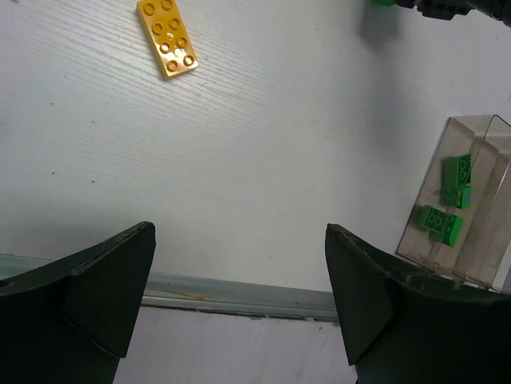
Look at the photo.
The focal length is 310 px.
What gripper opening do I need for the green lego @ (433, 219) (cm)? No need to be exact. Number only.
4
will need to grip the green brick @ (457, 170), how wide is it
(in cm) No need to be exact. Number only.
4
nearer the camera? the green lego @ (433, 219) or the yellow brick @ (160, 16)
yellow brick
